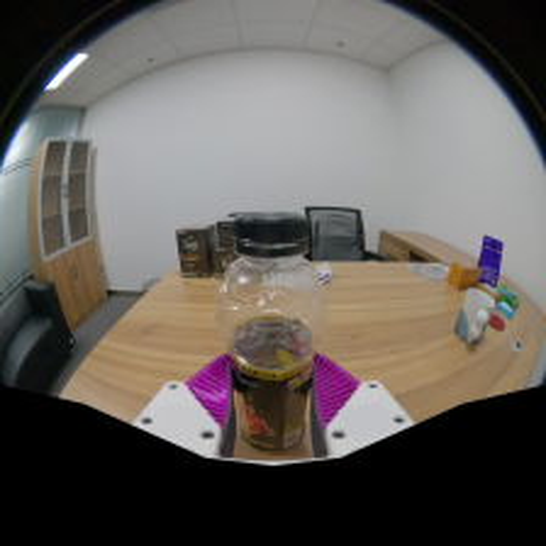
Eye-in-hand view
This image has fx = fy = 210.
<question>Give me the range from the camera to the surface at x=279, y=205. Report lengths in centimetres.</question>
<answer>about 168.6 cm</answer>
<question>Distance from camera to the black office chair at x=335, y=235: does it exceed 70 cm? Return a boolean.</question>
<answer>true</answer>
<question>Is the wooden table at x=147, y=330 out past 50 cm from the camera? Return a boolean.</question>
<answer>false</answer>
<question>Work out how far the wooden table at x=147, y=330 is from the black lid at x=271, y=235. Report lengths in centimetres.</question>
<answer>about 39.4 cm</answer>
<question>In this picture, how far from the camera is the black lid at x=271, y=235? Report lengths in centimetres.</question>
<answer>about 9.2 cm</answer>
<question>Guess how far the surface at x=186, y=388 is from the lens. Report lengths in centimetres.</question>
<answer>about 8.9 cm</answer>
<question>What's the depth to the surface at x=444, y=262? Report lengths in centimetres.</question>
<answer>about 76.8 cm</answer>
